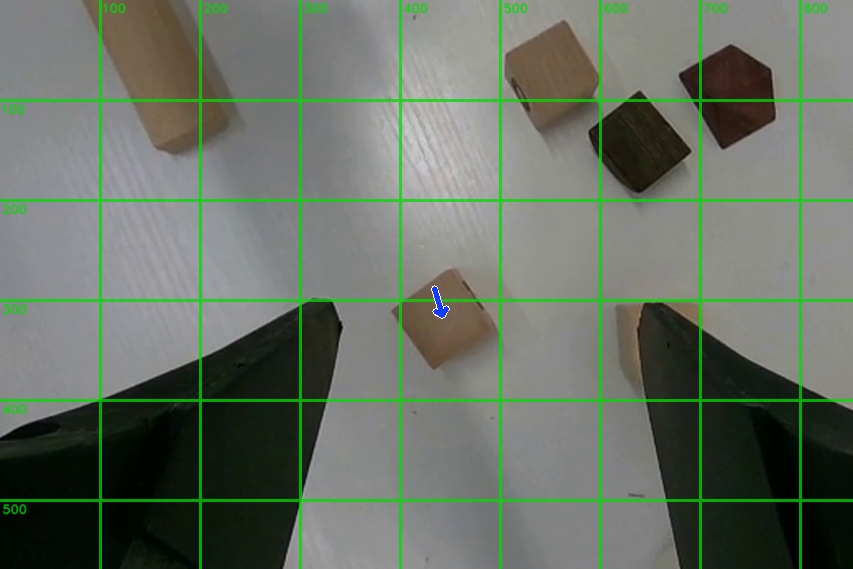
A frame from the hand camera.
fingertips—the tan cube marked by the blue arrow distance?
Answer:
Something like 4.6 inches.
